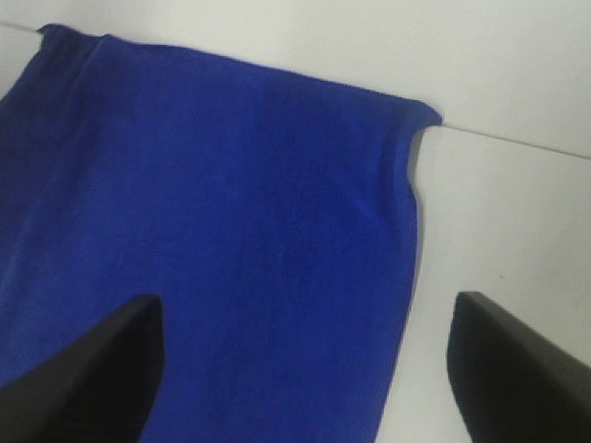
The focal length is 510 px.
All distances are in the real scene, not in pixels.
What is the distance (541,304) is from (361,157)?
14.4 cm

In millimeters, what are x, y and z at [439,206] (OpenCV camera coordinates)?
(94, -10, 330)

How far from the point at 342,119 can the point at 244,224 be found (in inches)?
3.91

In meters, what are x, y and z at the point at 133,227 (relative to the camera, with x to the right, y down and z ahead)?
(-0.116, 0.004, 0.369)

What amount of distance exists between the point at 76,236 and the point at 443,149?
266 millimetres

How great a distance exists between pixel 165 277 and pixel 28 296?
0.105 meters

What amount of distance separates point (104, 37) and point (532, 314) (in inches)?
14.32

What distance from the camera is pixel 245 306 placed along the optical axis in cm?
34.8

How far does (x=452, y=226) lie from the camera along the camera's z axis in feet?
1.077

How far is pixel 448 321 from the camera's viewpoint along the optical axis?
0.324 metres

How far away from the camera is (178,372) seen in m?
0.352

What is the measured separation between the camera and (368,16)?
1.148 ft

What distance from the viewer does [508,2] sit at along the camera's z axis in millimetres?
331

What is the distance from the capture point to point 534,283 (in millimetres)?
315

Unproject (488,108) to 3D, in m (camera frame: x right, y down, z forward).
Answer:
(0.125, -0.073, 0.328)

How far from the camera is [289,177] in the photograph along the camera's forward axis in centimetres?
35.2

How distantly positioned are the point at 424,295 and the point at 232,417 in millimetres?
148

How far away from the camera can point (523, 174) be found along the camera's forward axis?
1.054 ft
